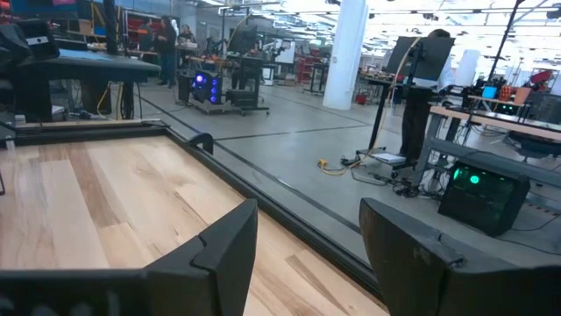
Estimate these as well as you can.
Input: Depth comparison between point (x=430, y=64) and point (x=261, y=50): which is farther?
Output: That's point (x=261, y=50).
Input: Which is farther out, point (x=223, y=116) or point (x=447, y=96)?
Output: Point (x=223, y=116) sits farther back.
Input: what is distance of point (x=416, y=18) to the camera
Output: 4.87 m from the camera.
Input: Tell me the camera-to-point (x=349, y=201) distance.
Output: About 2.68 m.
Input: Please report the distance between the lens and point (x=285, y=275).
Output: 0.35 m, roughly.
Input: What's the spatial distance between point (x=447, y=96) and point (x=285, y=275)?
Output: I get 3.28 m.
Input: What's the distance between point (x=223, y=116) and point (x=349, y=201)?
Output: 3.04 m or so.
